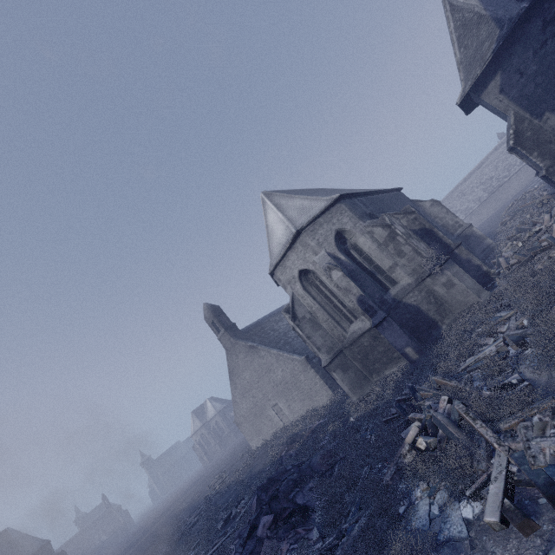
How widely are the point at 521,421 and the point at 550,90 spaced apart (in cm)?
1380

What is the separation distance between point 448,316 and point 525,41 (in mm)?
11136

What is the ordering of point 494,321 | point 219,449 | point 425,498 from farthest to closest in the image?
point 219,449
point 494,321
point 425,498

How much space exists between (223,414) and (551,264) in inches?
2869

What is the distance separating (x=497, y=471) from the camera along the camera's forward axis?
395 centimetres

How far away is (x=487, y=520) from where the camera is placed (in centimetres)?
346

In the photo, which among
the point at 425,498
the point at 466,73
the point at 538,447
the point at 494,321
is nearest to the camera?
the point at 538,447

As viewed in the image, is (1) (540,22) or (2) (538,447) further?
(1) (540,22)

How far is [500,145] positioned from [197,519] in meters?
73.3

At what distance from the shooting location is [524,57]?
11109 millimetres

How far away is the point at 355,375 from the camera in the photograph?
12.6 meters

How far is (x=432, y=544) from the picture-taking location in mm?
3963

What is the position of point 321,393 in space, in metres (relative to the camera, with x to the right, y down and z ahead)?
(2.99, 7.91, 18.95)

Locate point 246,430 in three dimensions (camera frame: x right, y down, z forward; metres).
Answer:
(-2.96, 14.72, 26.69)

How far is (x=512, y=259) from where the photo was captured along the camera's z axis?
38.4ft

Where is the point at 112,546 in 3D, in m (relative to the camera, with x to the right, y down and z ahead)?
(-42.49, 69.26, 71.38)

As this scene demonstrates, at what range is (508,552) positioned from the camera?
3.14 meters

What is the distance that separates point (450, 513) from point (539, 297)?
585 cm

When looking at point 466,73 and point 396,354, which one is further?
point 466,73

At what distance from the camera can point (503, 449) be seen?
4.16 metres

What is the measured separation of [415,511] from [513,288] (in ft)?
25.8

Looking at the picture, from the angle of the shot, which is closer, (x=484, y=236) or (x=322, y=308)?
(x=322, y=308)

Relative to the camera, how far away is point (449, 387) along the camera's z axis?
22.2 ft
